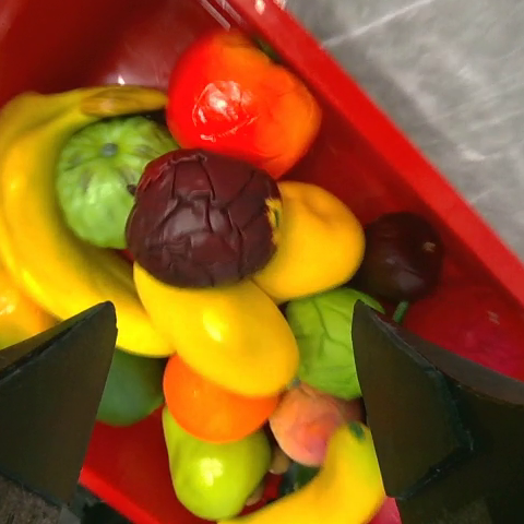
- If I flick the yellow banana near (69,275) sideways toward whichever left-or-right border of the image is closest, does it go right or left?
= left
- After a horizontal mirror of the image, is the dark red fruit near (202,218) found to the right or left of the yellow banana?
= left
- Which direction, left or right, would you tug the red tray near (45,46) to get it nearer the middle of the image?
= right
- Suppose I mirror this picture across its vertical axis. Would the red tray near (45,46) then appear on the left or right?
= right
